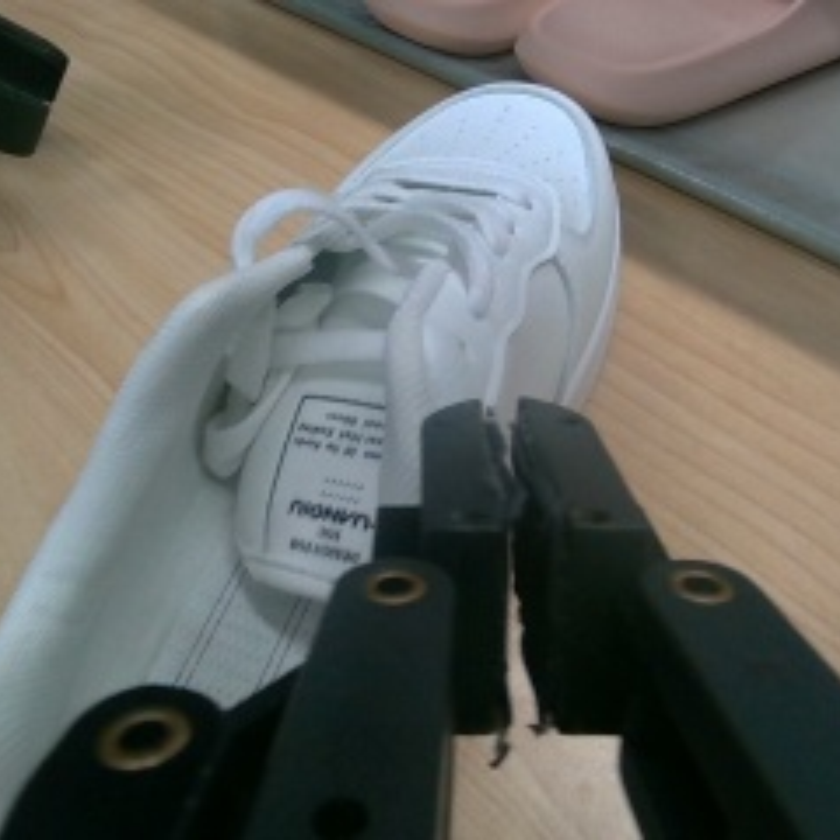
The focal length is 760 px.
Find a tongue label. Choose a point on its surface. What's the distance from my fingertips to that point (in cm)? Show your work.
Where the fingertips would meet: at (495, 462), depth ≈ 11.2 cm
Tongue label: at (320, 516), depth ≈ 16.7 cm
Forward = object depth − fingertip depth = 16.7 − 11.2 = 5.5 cm
Right of the fingertips ≈ -3.4 cm
Down from the fingertips ≈ 1.5 cm
Total distance = √(forward² + right² + down²) = √(5.5² + (-3.4)² + 1.5²) = 6.6 cm
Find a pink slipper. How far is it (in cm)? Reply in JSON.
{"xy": [652, 61], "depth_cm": 30.9}
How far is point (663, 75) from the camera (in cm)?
30.8
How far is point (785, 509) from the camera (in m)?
0.22
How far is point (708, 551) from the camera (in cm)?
21.4
